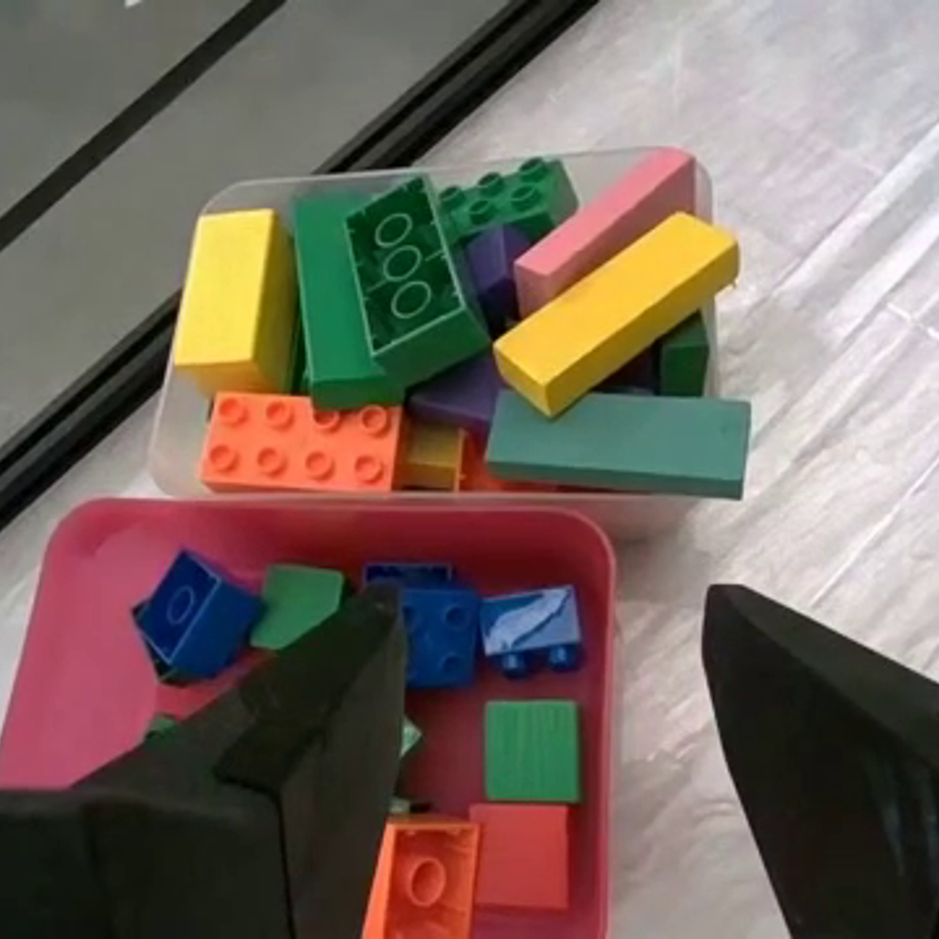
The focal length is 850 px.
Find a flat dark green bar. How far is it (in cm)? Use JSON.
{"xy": [616, 436], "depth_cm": 23.9}
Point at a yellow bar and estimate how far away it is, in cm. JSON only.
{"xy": [616, 309], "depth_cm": 24.5}
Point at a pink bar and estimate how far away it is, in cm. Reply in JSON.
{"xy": [603, 223], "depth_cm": 26.0}
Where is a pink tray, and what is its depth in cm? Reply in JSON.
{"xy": [108, 614], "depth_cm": 29.7}
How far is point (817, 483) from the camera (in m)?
0.303
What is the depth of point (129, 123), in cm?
169.6
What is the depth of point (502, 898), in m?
0.245
